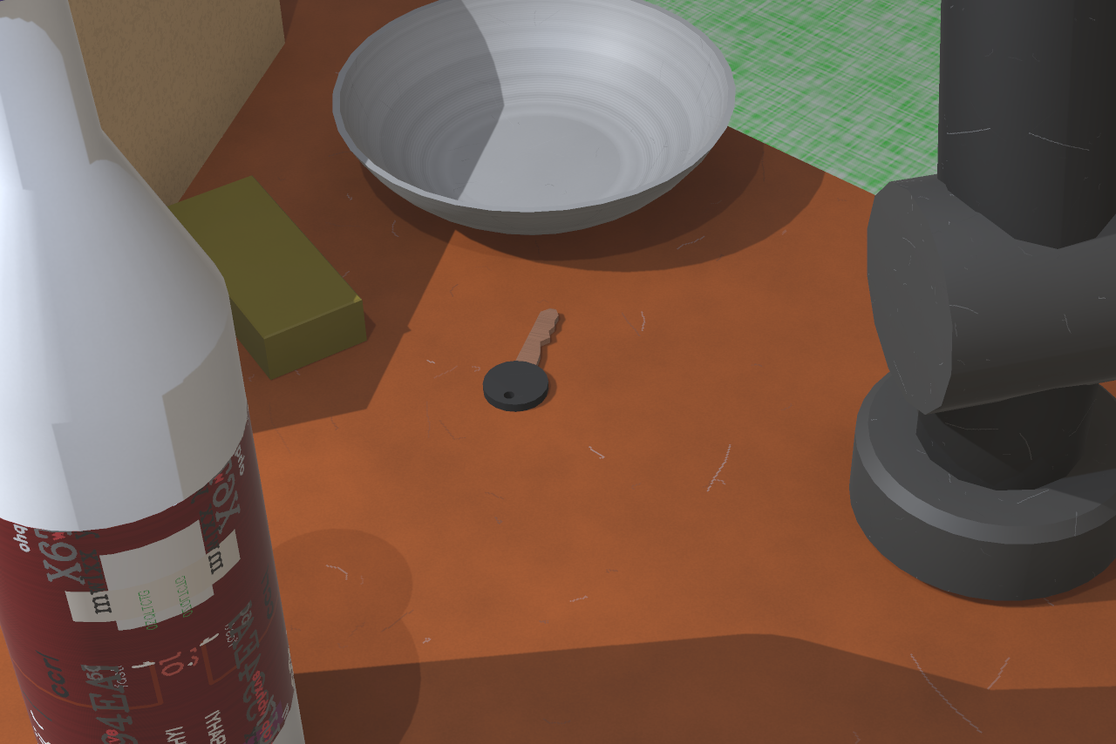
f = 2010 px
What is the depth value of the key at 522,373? about 29.4 inches
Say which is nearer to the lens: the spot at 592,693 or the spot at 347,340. the spot at 592,693
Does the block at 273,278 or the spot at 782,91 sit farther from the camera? the spot at 782,91
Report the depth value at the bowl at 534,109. about 34.4 inches
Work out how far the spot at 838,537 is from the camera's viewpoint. about 27.0 inches
